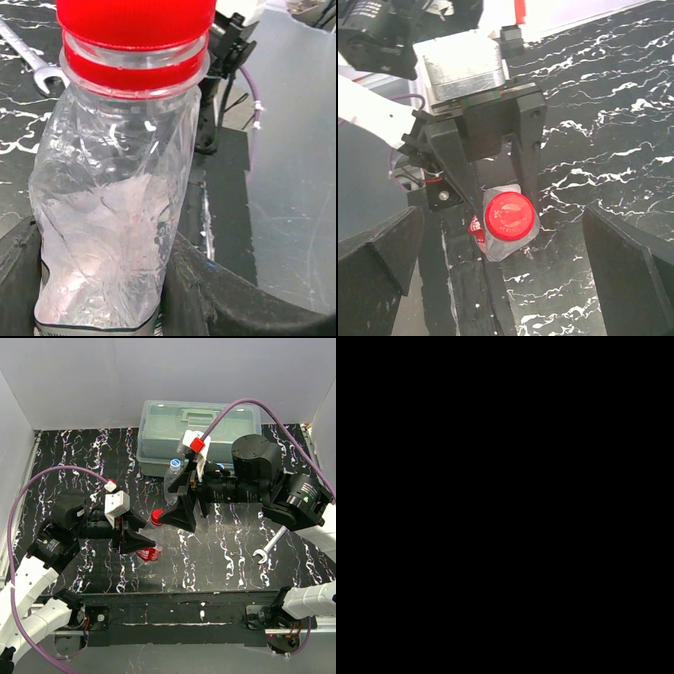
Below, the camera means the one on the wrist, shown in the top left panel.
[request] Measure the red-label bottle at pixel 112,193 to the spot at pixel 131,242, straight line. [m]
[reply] around 0.014 m
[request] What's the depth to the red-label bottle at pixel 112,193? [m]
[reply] around 0.096 m
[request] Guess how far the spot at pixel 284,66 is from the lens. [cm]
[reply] around 69.7 cm
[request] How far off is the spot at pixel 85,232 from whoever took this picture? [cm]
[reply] around 10.3 cm
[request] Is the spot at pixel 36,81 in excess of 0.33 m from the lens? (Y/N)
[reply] Y
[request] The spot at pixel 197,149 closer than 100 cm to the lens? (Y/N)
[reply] Y
